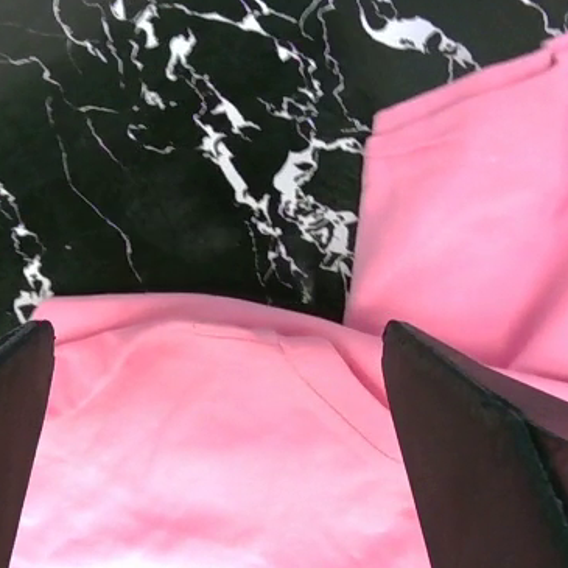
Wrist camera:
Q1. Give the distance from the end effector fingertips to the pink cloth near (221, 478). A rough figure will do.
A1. about 15 cm

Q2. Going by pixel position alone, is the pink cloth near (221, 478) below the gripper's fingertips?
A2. yes

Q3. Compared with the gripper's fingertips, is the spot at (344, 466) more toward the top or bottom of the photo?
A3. bottom

